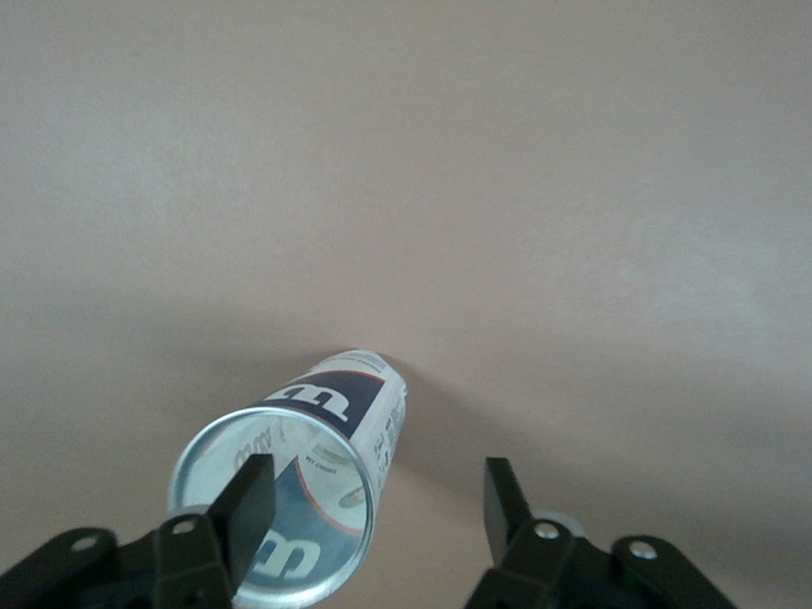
Prompt: Follow the gripper's pointing line: does it get within 14 millimetres of the can at (x=327, y=428)?
Response: no

Prompt: Along the direction of approach, how far does the can at (x=327, y=428) lie ahead of the tips in millimeters?
Response: Something like 25 millimetres.

